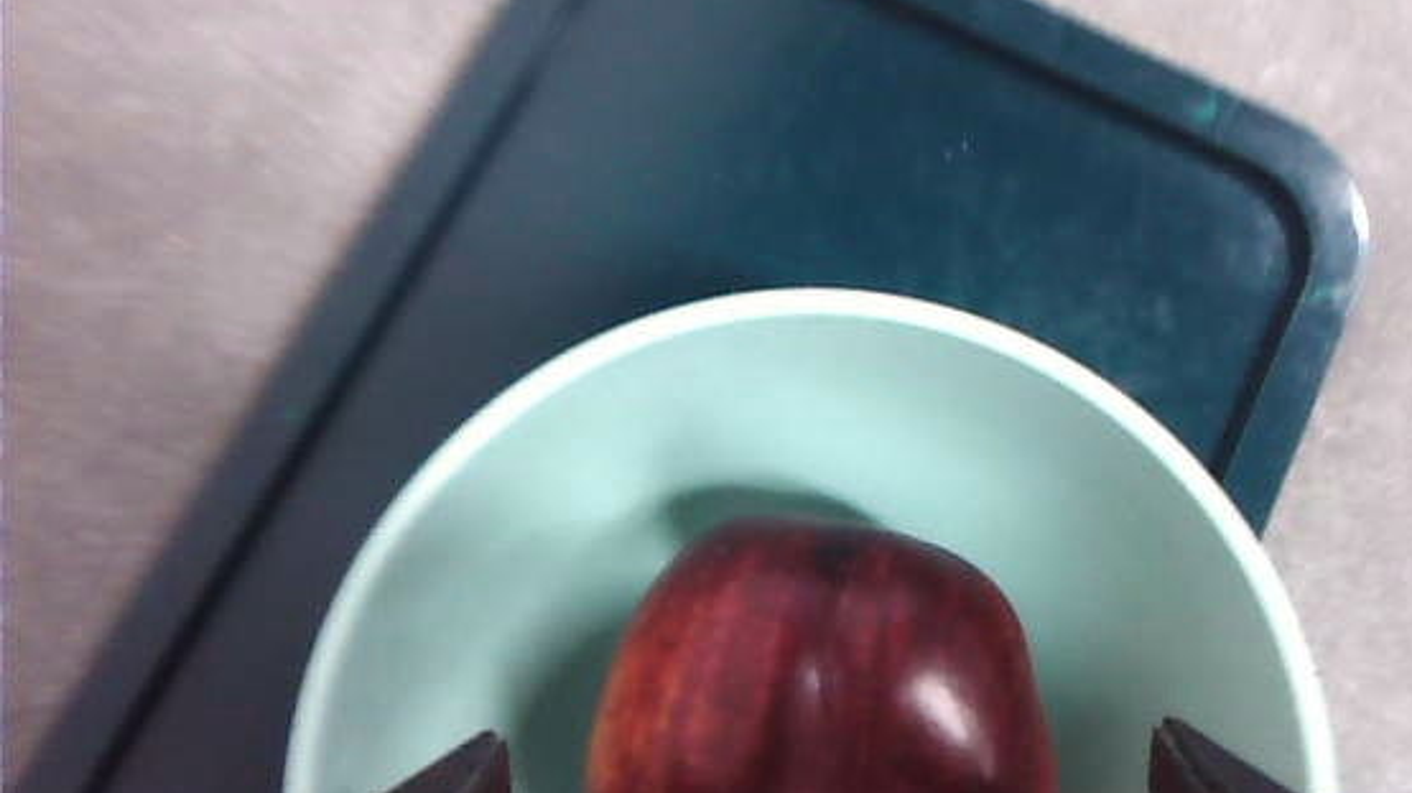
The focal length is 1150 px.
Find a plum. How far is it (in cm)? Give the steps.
Location: (821, 763)
Endpoints: (590, 743), (1056, 775)
Size in pixels = sqrt((1056 - 590)^2 + (775 - 743)^2) = 467 px
Physical size ≈ 6.1 cm
Distance = focal length * physical size / size in pixels = 1150 * 6.1 / 467 = 15.0 cm
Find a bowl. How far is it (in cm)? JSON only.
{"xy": [437, 605], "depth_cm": 15.9}
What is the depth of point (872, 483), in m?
0.188
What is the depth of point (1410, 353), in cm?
21.8
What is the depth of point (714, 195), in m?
0.215
